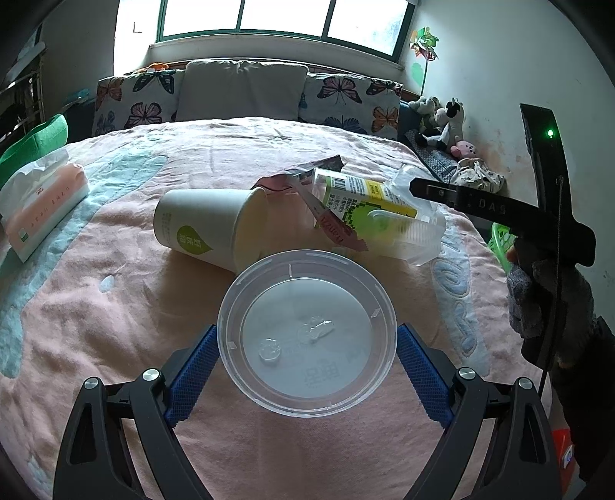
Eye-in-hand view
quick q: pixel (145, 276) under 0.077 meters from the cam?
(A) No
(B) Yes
(A)
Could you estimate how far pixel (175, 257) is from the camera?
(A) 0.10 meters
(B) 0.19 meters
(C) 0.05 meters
(B)
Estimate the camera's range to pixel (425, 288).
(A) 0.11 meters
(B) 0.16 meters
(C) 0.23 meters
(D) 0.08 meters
(C)
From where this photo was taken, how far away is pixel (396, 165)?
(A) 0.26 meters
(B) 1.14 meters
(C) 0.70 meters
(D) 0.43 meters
(D)
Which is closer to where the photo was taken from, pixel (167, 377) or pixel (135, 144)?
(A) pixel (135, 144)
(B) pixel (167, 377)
(B)
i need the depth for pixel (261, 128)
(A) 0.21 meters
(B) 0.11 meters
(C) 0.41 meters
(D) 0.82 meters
(C)
